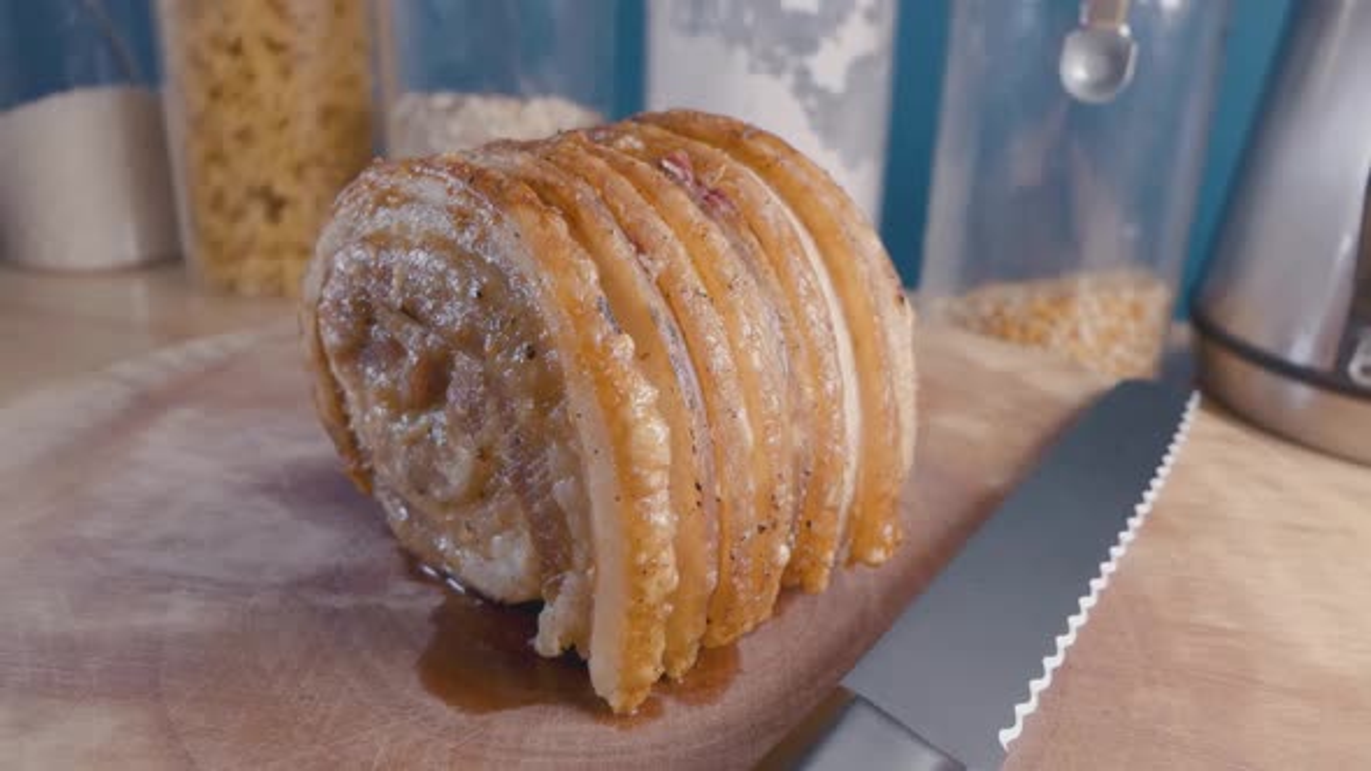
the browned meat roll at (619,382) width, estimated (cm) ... 14.1
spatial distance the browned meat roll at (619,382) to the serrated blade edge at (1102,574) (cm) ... 15.6
